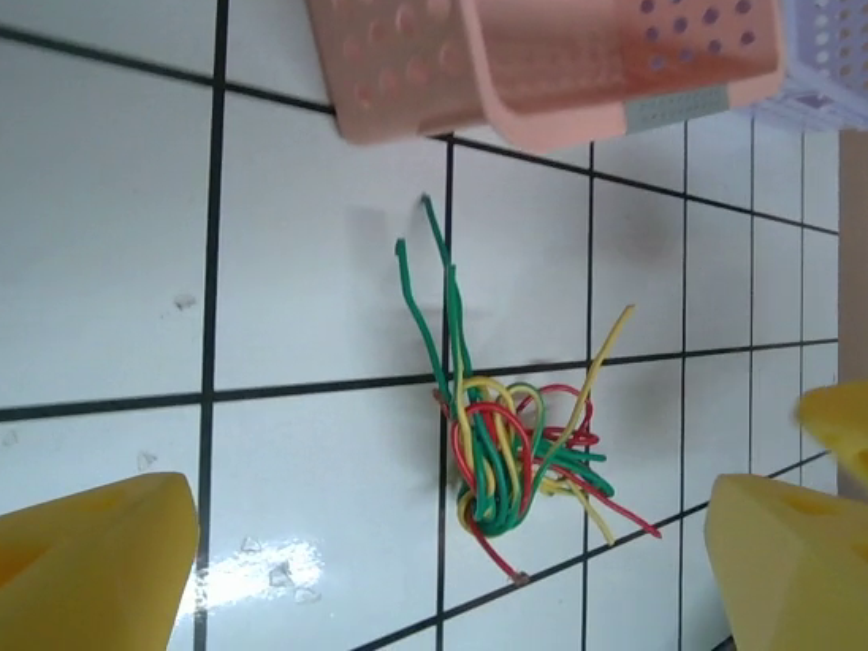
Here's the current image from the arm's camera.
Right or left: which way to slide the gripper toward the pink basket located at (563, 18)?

right

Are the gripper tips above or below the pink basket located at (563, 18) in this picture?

below

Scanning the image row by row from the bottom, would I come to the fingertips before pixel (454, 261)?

yes

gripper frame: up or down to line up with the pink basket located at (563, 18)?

up

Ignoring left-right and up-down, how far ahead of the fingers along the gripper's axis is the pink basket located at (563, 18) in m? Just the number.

0.267

